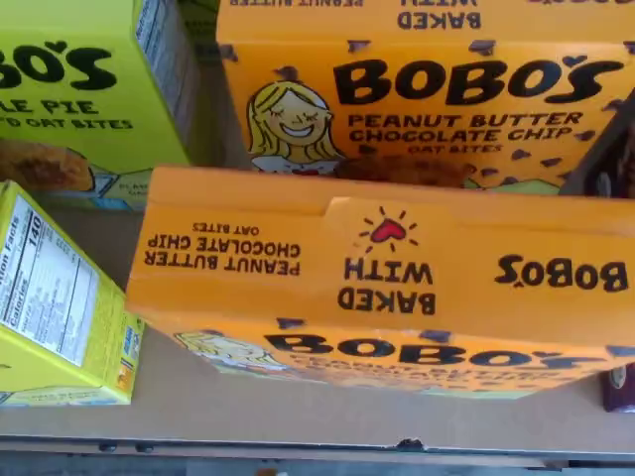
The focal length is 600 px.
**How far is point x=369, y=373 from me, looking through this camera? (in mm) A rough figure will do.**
239

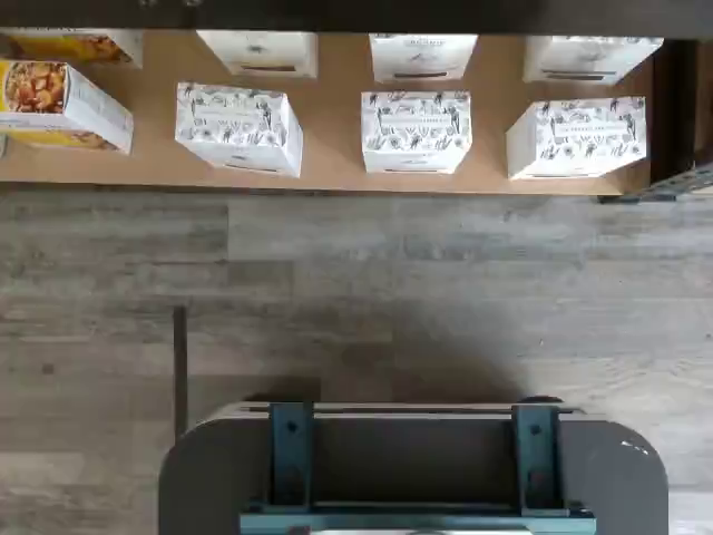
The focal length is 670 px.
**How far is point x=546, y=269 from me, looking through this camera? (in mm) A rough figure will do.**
981

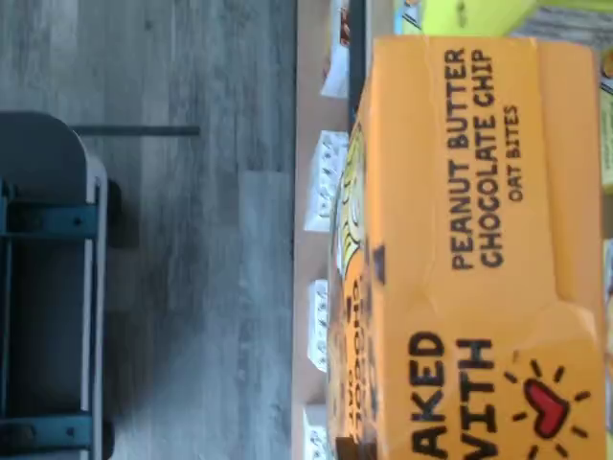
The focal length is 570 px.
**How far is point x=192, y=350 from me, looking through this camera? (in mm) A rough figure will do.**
1000

